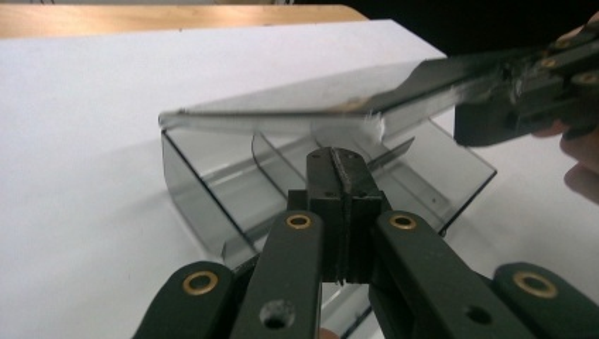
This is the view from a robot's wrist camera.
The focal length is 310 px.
<question>What's the z-distance of the surface at column 428, row 197 from the camera?</question>
<answer>24.3 cm</answer>
<question>What's the z-distance of the box at column 273, row 178 from the camera?</question>
<answer>20.9 cm</answer>
<question>What's the z-distance of the surface at column 140, row 91 from the camera?</question>
<answer>23.2 cm</answer>
<question>What's the z-distance of the surface at column 119, row 167 from the camera?</question>
<answer>18.2 cm</answer>
<question>What's the z-distance of the surface at column 581, row 269 from the camera?</question>
<answer>23.9 cm</answer>
<question>What's the z-distance of the surface at column 376, row 286 from the camera?</question>
<answer>7.7 cm</answer>
<question>For the log: distance between the box at column 273, row 178 and the surface at column 140, row 91?</question>
<answer>12.5 cm</answer>
<question>How far is the surface at column 34, row 150 from me, looking through this camera?</question>
<answer>17.2 cm</answer>
